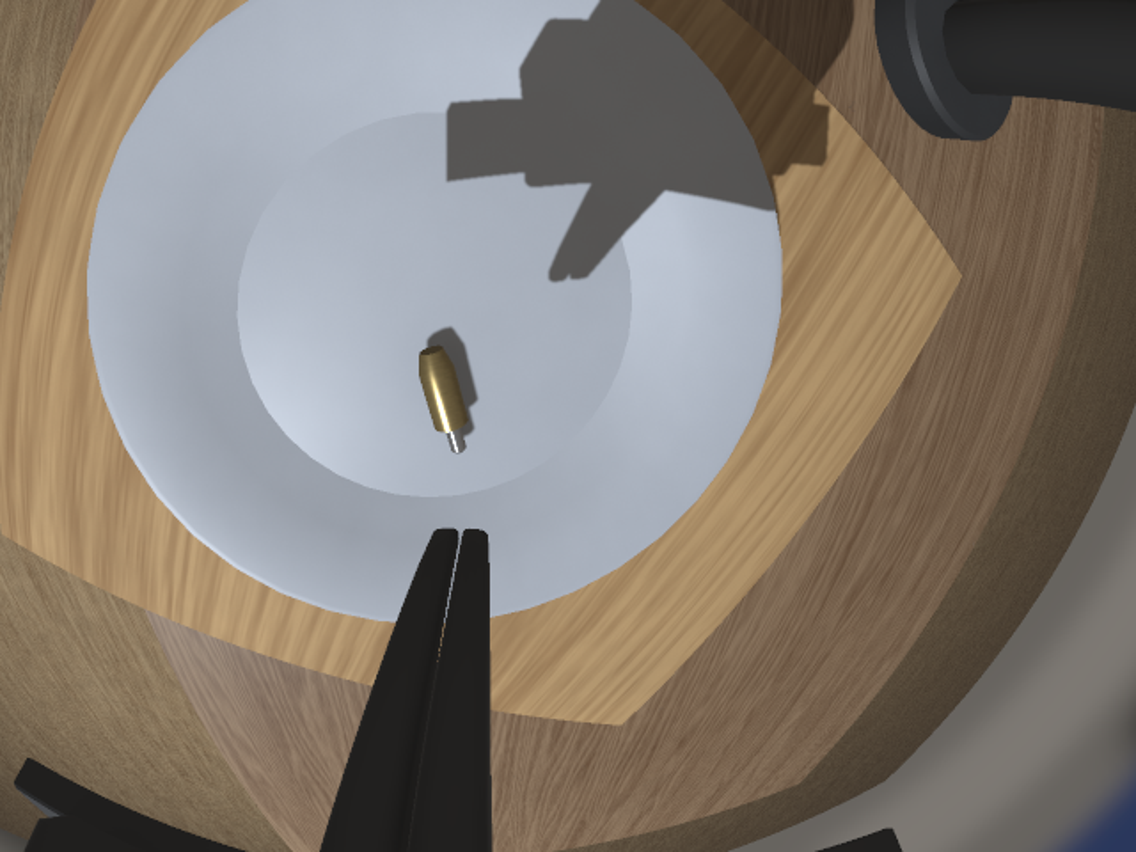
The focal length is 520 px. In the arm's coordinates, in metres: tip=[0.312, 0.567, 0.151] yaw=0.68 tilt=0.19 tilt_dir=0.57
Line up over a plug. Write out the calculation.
Plug: pixel (442, 394)
Going straight down, the gripper lands at: (448, 415)
Error right in the image ≈ -0.002 m
Error up in the image ≈ 0.008 m
Image right, in the arm's axes = (cos(yaw), sin(yaw)) = (cos(0.68), sin(0.68)) = (0.778, 0.629)
Image up, in the arm's axes = (-sin(yaw), cos(yaw)) = (-0.629, 0.778)
Move = error right × image right + error up × image up = -0.002 × (0.778, 0.629) + 0.008 × (-0.629, 0.778) = (-0.007, 0.005) m
New position = tip + move = (0.312, 0.567) + (-0.007, 0.005) = (0.305, 0.572) m
Distance to move = √((-0.007)² + 0.005²) = 0.009 m
Already lined up (within 0.02 m)? 0.009 < 0.02, so yes
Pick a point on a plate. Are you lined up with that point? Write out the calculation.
Plate: pixel (407, 236)
Going straight down, the gripper lands at: (448, 415)
Error right in the image ≈ -0.010 m
Error up in the image ≈ 0.057 m
Image right, in the arm's axes = (cos(yaw), sin(yaw)) = (cos(0.68), sin(0.68)) = (0.778, 0.629)
Image up, in the arm's axes = (-sin(yaw), cos(yaw)) = (-0.629, 0.778)
Move = error right × image right + error up × image up = -0.010 × (0.778, 0.629) + 0.057 × (-0.629, 0.778) = (-0.044, 0.038) m
New position = tip + move = (0.312, 0.567) + (-0.044, 0.038) = (0.268, 0.605) m
Distance to move = √((-0.044)² + 0.038²) = 0.058 m
Lined up (within 0.02 m)? 0.058 ≥ 0.02, so no
